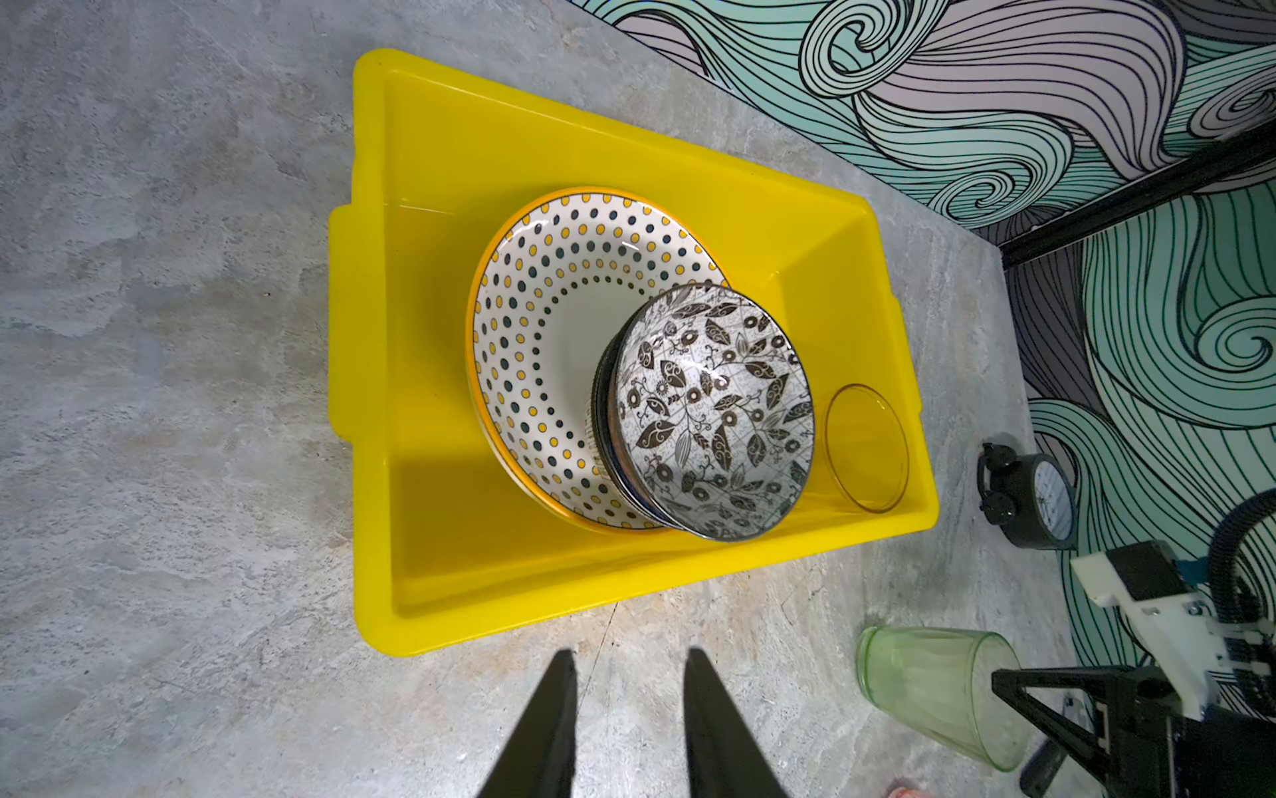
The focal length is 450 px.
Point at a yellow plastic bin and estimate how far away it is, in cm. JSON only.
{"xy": [426, 137], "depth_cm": 23.8}
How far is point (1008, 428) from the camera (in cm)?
59.5
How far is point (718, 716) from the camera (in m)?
0.07
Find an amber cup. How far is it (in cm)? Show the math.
Pixel: (865, 450)
Endpoints: (830, 459), (905, 437)
Size in the image = sqrt((905 - 830)^2 + (459 - 437)^2) = 78 px
True size: about 6.1 cm
Depth = focal length * true size / size in the image = 450 * 6.1 / 78 = 35.2 cm
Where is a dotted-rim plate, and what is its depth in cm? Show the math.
Pixel: (539, 330)
Endpoints: (545, 493), (624, 197)
Size in the image = sqrt((624 - 545)^2 + (493 - 197)^2) = 306 px
True size: about 18.4 cm
Depth = focal length * true size / size in the image = 450 * 18.4 / 306 = 27.1 cm
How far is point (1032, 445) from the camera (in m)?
0.61
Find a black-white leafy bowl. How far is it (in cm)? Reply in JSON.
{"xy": [712, 407], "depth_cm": 26.6}
